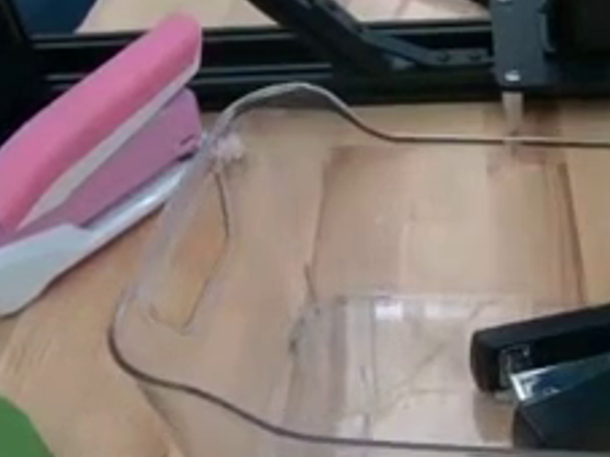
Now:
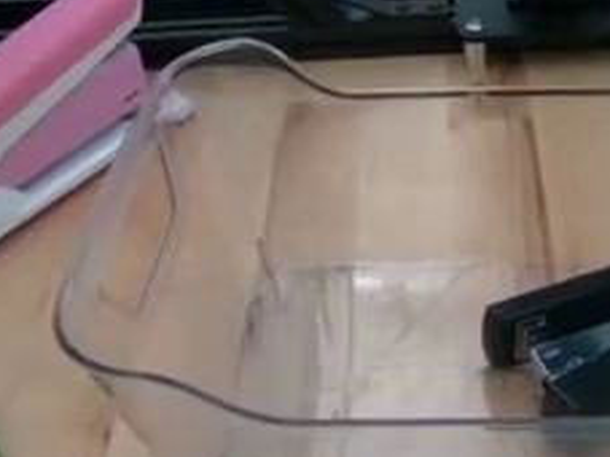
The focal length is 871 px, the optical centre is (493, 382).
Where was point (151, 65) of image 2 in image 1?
[207, 108]
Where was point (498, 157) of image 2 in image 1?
[532, 199]
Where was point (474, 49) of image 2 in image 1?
[511, 98]
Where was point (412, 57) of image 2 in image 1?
[452, 105]
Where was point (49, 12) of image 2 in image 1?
[118, 59]
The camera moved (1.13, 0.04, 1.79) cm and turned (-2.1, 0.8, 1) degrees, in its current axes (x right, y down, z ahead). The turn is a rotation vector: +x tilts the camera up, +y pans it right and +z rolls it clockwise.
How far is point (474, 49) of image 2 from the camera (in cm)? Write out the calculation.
Same point in image 1: (511, 98)
Lens distortion: small
With the camera's turn undone = (511, 98) rotated by (2.1, -0.8, -1) degrees = (494, 62)
Parallax in x = 494 − 474 = 20 px
Pixels from centre = 494 − 493 = 1 px
Depth = (focal length × move right − pixels from centre × move ahead) / parallax = (871 × 1.13 − 1 × 1.79) / 20 = (984.23 − 1.79) / 20 = 982.44 / 20 = 49.1 cm
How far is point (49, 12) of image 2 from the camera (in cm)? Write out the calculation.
Same point in image 1: (118, 59)
Lens distortion: small
With the camera's turn undone = (118, 59) rotated by (2.1, -0.8, -1) degrees = (92, 27)
Parallax in x = 92 − 49 = 43 px
Pixels from centre = 92 − 493 = -401 px
Depth = (focal length × move right − pixels from centre × move ahead) / parallax = (871 × 1.13 − (-401) × 1.79) / 43 = (984.23 − (-717.79)) / 43 = 1702.02 / 43 = 39.6 cm
